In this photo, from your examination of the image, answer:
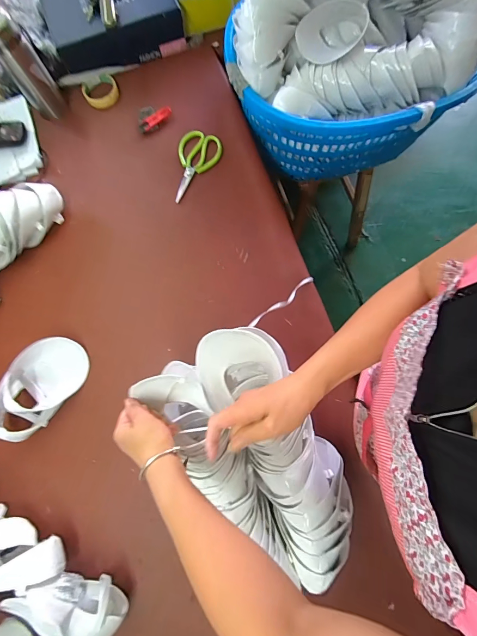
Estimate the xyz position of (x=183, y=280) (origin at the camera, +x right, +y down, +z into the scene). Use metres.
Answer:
(-0.123, -0.087, 0.730)

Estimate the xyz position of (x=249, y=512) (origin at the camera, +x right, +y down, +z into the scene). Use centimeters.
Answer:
(1.8, 30.5, 54.2)

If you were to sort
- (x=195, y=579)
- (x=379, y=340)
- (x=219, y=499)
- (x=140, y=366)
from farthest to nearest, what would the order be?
(x=140, y=366) → (x=219, y=499) → (x=379, y=340) → (x=195, y=579)

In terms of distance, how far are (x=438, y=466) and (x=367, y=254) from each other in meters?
1.265

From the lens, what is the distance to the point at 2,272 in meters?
0.734

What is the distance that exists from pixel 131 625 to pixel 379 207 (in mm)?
1514

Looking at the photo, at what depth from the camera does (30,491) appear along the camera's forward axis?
0.632m

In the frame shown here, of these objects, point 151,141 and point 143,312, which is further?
point 151,141

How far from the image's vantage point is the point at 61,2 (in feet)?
2.519

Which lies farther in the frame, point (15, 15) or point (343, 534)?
point (15, 15)

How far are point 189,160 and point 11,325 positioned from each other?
1.820 feet

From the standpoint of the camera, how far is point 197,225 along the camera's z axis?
2.414 ft

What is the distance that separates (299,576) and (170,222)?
27.46 inches

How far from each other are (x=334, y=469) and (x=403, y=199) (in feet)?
4.153

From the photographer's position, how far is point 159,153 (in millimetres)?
788

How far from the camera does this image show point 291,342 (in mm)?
708

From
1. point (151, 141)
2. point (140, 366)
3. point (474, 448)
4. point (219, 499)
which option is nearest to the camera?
point (474, 448)

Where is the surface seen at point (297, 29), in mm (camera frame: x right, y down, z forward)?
(127, -625, 671)

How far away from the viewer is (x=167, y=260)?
28.81 inches

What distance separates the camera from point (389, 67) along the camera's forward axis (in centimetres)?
65.6

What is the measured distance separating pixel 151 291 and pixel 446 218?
136.1 centimetres

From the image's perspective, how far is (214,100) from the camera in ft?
2.668

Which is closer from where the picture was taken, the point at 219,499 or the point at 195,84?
the point at 219,499
